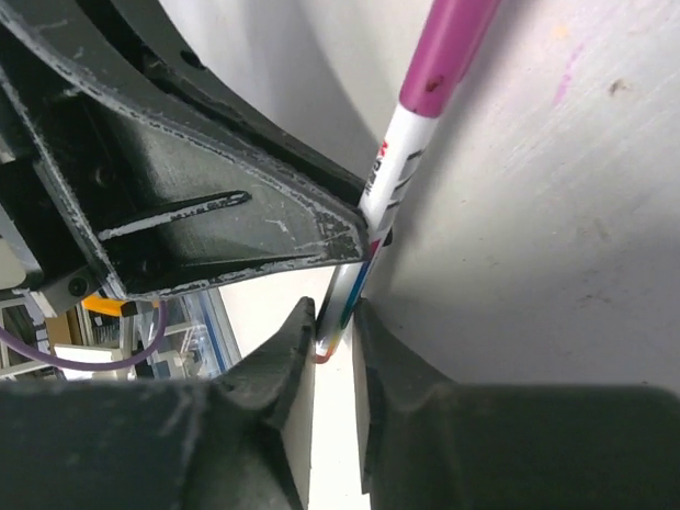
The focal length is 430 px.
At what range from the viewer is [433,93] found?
0.09m

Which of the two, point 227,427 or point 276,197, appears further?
point 276,197

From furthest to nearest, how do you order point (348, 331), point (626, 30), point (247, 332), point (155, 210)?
point (247, 332) → point (348, 331) → point (155, 210) → point (626, 30)

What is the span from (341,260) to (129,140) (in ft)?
0.23

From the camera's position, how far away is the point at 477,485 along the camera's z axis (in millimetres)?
30

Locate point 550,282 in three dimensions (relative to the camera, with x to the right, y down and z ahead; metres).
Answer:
(0.045, 0.006, 0.091)

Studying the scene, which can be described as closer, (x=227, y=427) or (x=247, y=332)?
(x=227, y=427)

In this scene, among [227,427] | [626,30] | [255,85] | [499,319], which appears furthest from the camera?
[255,85]

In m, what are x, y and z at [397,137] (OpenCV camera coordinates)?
(0.013, -0.026, 0.095)

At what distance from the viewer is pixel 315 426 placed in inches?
8.02

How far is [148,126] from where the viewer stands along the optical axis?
0.12m

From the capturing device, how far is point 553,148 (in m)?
0.09

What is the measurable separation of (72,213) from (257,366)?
0.08 m

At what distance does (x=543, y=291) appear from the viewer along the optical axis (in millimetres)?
93

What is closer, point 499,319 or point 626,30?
point 626,30

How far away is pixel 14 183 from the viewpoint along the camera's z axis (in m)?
0.12

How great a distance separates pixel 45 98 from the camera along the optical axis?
0.11 meters

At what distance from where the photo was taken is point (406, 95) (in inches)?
3.55

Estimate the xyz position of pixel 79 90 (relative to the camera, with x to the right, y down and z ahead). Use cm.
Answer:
(-7.0, -4.4, 11.4)

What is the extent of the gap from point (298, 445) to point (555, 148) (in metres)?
0.07

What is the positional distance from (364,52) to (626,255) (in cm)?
9.3

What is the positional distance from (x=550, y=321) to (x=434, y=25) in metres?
0.07

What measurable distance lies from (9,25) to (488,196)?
4.70 inches
